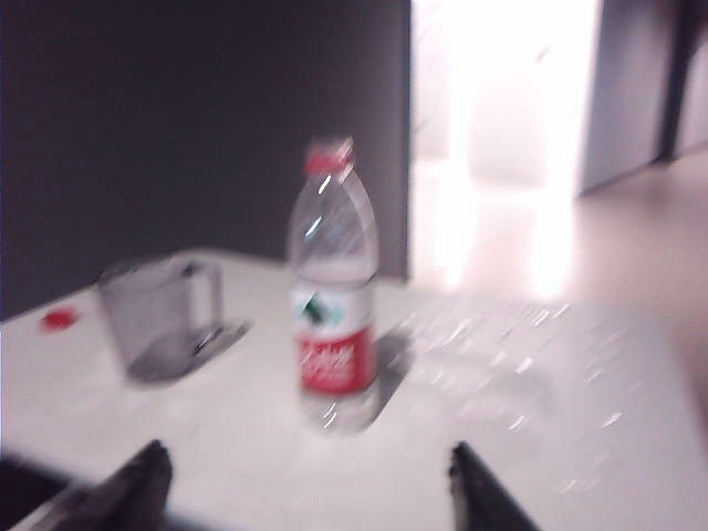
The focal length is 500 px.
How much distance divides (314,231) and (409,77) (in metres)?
2.19

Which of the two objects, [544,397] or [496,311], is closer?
[544,397]

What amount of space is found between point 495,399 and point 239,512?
23.3cm

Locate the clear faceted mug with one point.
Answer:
(159, 315)

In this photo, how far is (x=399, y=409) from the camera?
16.90 inches

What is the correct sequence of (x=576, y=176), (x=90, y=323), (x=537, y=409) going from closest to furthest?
(x=537, y=409)
(x=90, y=323)
(x=576, y=176)

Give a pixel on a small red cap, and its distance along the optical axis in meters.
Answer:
(58, 320), 0.586 meters

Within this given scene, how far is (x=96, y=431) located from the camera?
403 millimetres

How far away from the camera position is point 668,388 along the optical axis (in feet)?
1.50

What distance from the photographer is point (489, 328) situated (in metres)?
0.58

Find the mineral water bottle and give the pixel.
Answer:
(332, 288)

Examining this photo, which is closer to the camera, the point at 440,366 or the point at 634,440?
the point at 634,440

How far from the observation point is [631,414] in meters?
0.42

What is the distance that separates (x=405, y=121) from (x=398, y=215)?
453 mm

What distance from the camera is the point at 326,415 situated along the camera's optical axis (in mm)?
385

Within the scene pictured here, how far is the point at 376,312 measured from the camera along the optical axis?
2.028 feet

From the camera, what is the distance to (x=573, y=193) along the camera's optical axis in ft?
15.81

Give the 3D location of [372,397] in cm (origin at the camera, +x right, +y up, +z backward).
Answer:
(1.0, -10.8, -40.5)

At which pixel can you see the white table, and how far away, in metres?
[552, 422], 0.413 metres

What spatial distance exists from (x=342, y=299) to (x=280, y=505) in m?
0.14

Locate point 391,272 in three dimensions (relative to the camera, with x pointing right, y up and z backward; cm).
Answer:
(15.9, -4.5, -259.4)
